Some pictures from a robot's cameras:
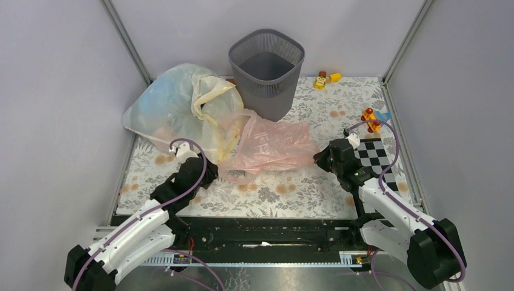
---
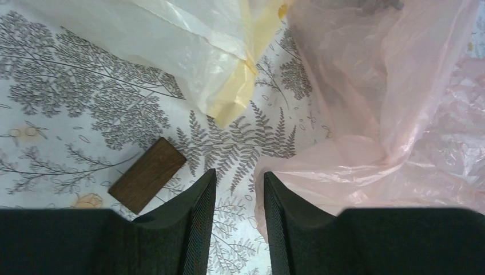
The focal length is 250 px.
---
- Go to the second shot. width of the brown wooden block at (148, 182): 29 mm.
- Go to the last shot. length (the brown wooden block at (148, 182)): 59 mm.
